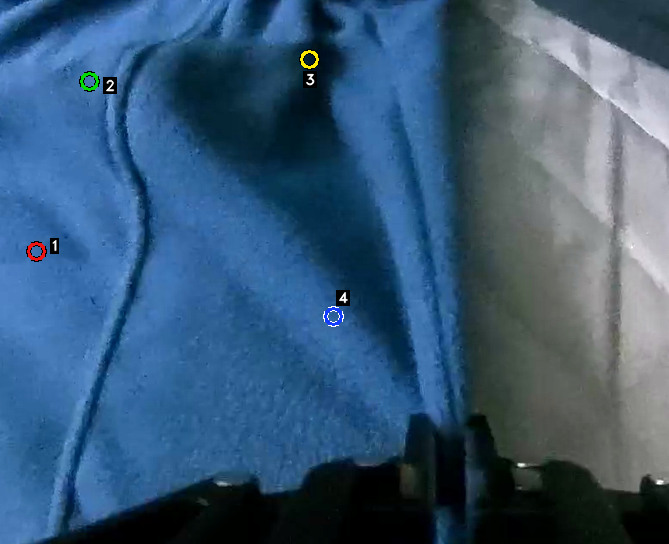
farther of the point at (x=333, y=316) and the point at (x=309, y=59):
The point at (x=309, y=59)
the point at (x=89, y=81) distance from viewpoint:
212mm
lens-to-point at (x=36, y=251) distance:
203mm
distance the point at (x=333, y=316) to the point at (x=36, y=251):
111mm
